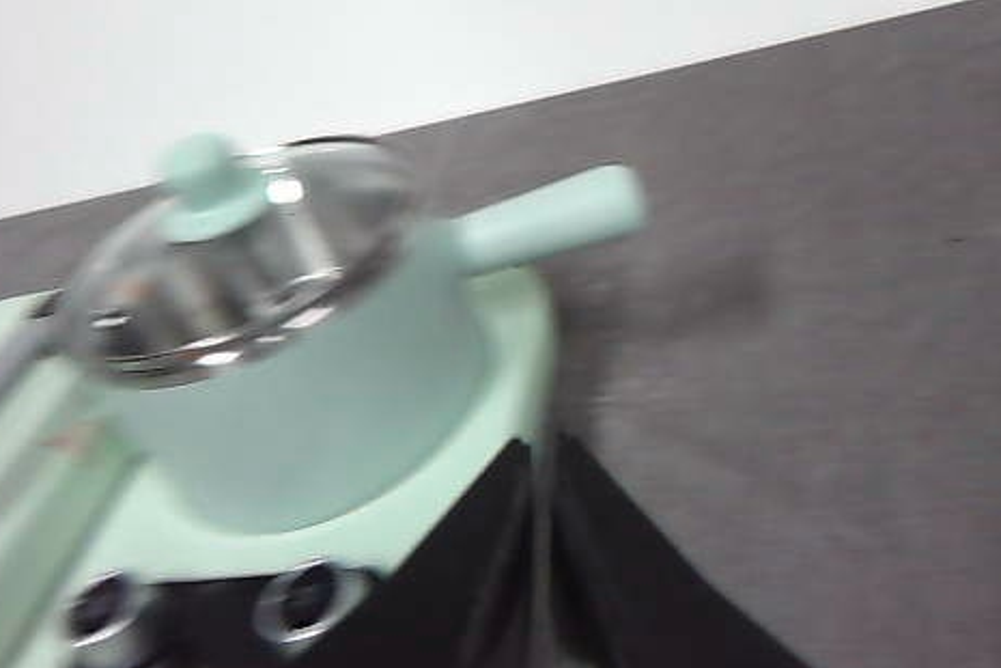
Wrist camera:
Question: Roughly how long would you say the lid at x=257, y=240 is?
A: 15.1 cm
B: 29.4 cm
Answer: A: 15.1 cm

